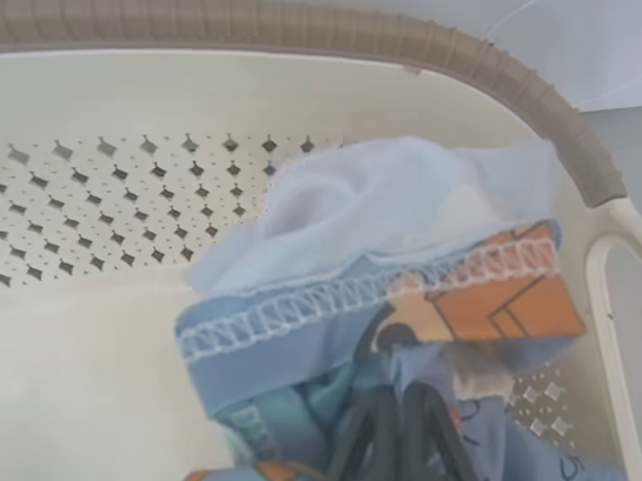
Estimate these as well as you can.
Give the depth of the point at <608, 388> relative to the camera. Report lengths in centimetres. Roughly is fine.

15

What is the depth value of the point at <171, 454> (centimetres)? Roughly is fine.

26

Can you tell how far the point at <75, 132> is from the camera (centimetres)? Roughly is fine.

18

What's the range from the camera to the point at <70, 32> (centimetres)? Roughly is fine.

16

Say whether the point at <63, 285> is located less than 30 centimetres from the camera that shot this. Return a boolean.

true

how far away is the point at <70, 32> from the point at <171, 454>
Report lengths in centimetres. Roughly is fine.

18

